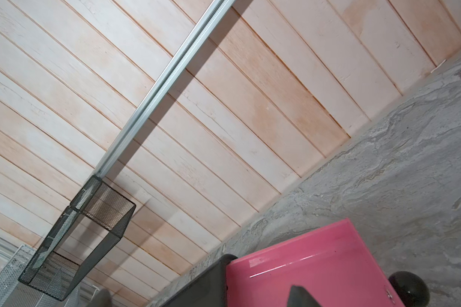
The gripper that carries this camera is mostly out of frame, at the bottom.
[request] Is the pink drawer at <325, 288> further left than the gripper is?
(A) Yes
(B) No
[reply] (B)
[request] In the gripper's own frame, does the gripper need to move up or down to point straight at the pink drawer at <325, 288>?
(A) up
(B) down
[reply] (B)
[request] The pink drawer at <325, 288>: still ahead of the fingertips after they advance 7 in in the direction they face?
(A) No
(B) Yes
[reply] (A)
